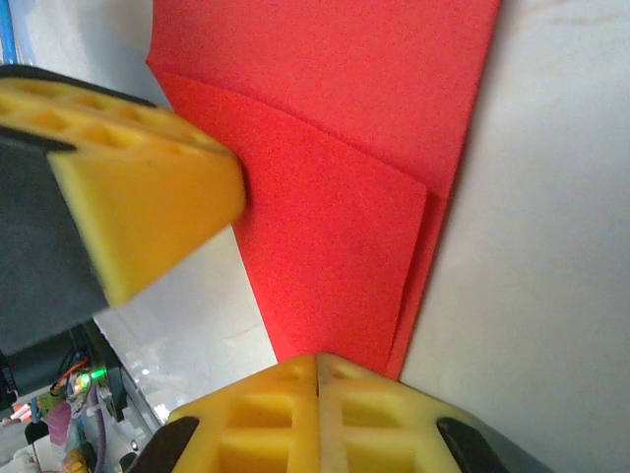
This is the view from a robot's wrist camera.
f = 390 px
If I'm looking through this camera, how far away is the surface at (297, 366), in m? Approximately 0.084 m
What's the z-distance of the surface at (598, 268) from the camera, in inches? Approximately 1.8 in
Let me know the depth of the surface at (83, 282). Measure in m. Approximately 0.082 m
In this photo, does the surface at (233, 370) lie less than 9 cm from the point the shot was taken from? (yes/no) No
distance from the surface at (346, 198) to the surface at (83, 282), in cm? Approximately 5.9 cm
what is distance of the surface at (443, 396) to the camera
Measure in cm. Approximately 7.0 cm
